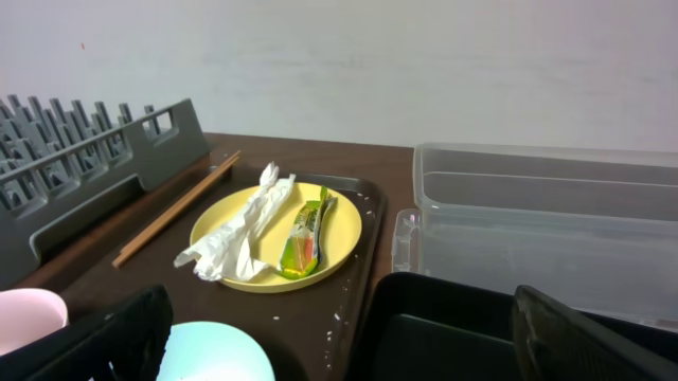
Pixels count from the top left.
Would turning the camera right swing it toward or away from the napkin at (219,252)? away from
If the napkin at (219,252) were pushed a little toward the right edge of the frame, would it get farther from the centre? no
